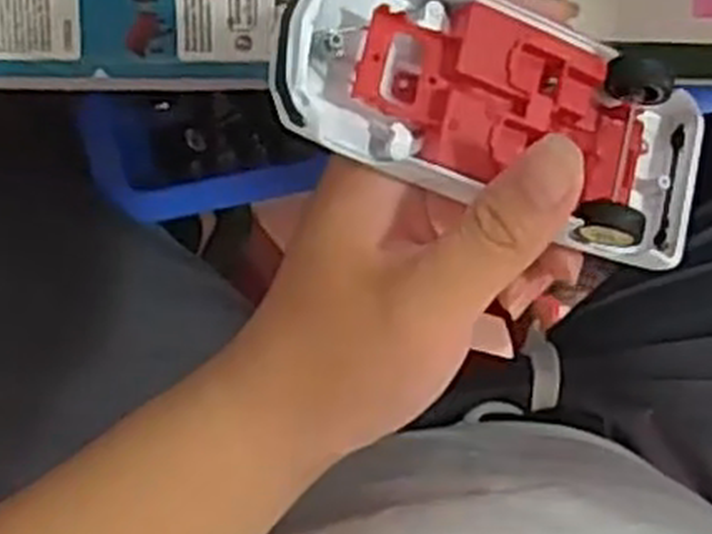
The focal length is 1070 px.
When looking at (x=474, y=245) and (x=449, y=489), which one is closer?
(x=474, y=245)

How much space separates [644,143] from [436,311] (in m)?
0.100

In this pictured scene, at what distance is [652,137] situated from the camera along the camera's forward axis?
12.91 inches

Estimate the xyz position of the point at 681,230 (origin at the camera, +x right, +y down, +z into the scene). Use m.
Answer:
(0.097, -0.011, 0.312)

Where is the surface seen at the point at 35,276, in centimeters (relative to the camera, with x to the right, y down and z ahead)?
(-15.5, 0.5, 53.8)

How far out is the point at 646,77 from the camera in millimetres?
307

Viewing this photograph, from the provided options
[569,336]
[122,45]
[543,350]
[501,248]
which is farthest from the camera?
[569,336]

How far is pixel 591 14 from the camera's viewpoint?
0.383 m

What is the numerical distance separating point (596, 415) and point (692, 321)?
4.51 inches

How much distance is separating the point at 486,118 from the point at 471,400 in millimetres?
245

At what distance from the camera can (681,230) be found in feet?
1.025

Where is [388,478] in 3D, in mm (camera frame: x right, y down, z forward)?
(12, 79, 402)

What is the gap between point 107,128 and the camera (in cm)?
57.1

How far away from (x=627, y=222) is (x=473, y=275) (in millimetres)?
55

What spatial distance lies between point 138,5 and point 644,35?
0.180 metres

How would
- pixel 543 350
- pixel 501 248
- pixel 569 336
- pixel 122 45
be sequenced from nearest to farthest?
1. pixel 501 248
2. pixel 122 45
3. pixel 543 350
4. pixel 569 336

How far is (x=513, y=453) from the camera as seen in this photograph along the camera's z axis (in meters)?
0.424

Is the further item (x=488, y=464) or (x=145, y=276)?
(x=145, y=276)

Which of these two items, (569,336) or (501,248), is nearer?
(501,248)

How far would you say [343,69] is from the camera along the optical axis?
28.9 cm

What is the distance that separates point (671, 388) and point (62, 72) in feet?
1.122

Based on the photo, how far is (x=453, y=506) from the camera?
378 millimetres

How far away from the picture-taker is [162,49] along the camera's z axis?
0.377 metres
